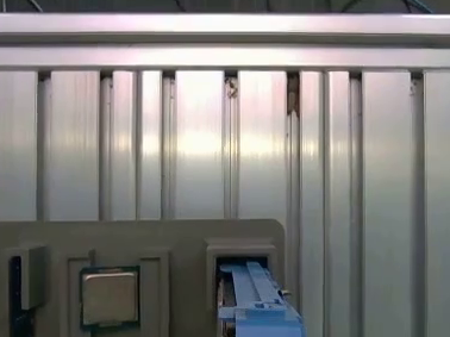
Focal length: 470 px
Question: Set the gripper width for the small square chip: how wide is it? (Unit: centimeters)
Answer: 3.4

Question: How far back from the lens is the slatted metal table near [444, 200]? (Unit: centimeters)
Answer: 30.3

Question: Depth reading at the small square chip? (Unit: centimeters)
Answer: 28.1

